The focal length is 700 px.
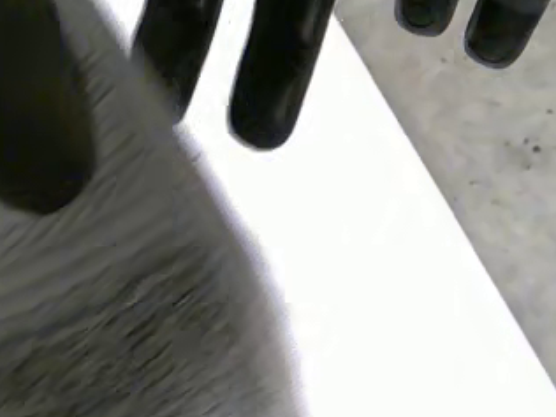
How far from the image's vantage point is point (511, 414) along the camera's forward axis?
15.93 inches

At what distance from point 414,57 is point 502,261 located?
182mm

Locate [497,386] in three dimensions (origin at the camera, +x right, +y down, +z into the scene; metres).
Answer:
(0.126, 0.103, 0.411)

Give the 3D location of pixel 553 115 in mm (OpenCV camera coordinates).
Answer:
(204, -69, 532)

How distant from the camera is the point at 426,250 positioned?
0.452 m

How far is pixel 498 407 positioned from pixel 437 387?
7.5 cm

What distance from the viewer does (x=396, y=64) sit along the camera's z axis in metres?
0.599

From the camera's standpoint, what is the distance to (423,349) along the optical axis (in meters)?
0.353

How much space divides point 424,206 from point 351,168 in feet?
0.346

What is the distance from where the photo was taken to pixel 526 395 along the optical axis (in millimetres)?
451

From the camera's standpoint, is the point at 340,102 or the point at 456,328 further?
the point at 340,102

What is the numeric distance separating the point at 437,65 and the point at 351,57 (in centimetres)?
7.0

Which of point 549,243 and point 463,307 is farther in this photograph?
point 549,243

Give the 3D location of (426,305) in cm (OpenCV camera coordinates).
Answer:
(8.2, 5.4, 39.2)

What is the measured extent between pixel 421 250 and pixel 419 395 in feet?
0.453

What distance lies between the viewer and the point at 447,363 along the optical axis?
14.48 inches

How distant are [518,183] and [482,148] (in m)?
0.039

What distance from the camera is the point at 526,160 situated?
21.26 inches

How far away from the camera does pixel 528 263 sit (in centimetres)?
53.5

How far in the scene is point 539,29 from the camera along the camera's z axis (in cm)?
54.0
